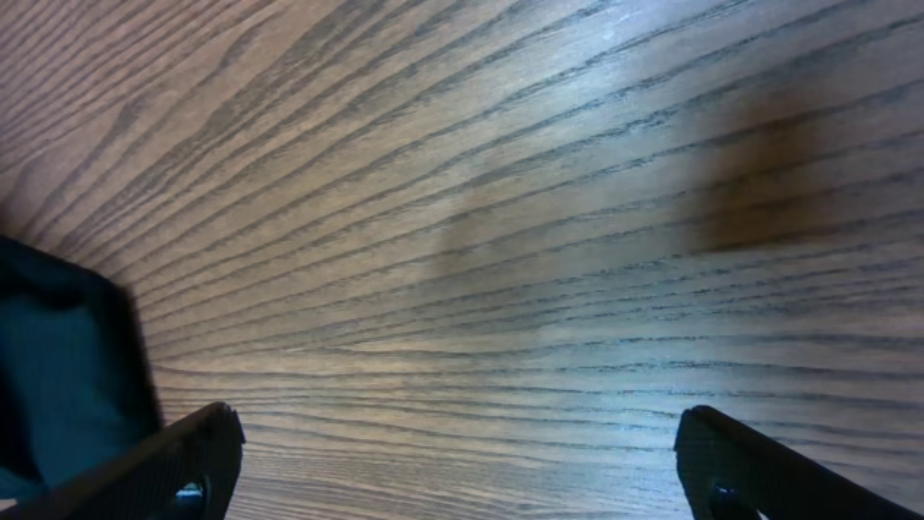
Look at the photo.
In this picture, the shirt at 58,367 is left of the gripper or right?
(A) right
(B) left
B
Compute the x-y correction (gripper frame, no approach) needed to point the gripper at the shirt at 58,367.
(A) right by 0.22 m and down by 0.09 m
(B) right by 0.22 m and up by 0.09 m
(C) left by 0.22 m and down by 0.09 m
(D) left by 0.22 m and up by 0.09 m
C
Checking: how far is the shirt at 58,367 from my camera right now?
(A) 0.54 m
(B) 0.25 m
B
